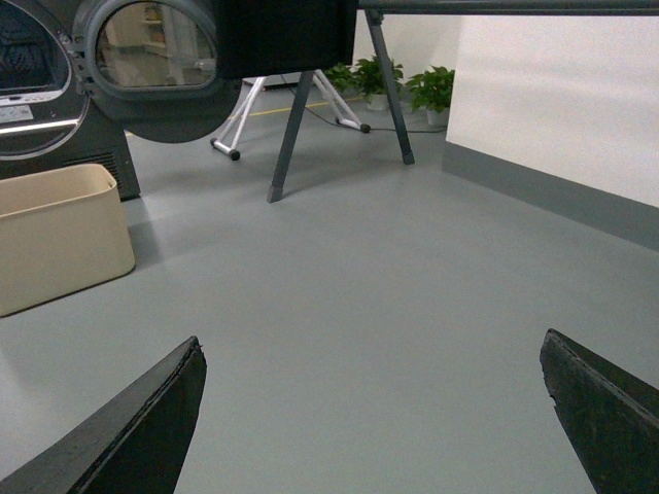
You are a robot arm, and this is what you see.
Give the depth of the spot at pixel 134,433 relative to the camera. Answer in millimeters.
70 mm

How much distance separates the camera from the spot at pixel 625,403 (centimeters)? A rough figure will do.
7 cm

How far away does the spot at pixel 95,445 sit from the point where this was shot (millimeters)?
65 mm

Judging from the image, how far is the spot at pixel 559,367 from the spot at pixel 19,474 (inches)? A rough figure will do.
4 in

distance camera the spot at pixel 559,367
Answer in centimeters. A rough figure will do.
9 cm

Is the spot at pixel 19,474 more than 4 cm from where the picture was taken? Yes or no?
yes

